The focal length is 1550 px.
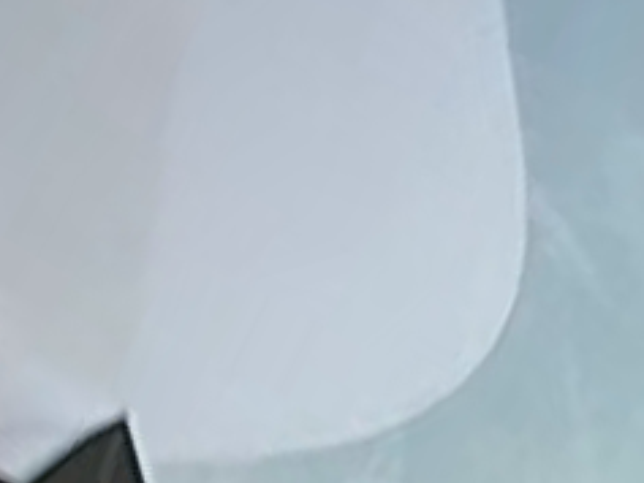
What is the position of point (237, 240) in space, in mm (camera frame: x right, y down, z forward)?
(-29, 0, 547)

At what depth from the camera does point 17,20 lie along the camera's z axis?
551 mm

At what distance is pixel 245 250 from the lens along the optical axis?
0.545 m

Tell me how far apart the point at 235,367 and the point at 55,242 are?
7.4 centimetres

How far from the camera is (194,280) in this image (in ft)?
1.764

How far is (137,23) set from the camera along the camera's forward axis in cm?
55.8

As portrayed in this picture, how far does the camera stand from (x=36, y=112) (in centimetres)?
54.4

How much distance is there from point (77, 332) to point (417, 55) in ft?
0.537

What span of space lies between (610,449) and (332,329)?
0.098m

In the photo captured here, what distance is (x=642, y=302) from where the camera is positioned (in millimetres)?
564

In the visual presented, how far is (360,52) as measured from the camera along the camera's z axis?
1.885 ft

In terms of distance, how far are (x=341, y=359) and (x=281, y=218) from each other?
53 millimetres

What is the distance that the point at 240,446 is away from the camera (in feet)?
1.716

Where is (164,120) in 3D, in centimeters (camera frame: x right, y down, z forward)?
(-5.6, -4.3, 55.2)

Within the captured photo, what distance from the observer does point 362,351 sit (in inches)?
21.36

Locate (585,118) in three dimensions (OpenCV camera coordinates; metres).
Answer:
(0.093, -0.045, 0.580)
